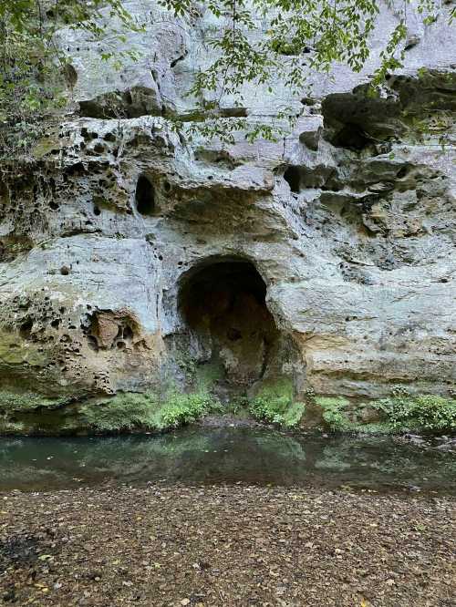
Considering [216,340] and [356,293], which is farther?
[216,340]

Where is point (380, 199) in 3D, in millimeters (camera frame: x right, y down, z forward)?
(4004, -2737, 10906)

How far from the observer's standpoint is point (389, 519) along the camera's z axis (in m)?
4.39

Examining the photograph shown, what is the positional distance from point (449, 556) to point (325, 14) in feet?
21.2

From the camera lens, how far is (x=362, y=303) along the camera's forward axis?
29.5 feet

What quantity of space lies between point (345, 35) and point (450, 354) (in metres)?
6.07

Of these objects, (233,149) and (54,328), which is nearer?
(54,328)

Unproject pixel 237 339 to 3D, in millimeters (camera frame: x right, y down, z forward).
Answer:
(277, 1042, 12031)

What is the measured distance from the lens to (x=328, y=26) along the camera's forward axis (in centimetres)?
591

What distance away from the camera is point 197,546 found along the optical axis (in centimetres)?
377

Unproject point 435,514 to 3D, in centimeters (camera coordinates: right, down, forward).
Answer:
(227, 231, 455)

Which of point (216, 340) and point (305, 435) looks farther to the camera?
point (216, 340)

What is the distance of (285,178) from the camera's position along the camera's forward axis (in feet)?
36.0

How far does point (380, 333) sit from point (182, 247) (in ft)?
16.2

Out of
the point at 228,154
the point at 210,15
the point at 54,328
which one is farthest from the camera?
the point at 210,15

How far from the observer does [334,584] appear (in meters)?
3.15

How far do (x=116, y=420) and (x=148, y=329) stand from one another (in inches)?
75.4

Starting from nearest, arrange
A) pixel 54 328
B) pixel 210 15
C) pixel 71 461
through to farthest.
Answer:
pixel 71 461, pixel 54 328, pixel 210 15

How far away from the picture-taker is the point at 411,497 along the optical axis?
518cm

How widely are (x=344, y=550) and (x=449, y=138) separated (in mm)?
10876

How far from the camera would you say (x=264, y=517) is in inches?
174

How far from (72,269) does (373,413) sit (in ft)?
22.4

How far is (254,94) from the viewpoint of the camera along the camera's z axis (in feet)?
35.0
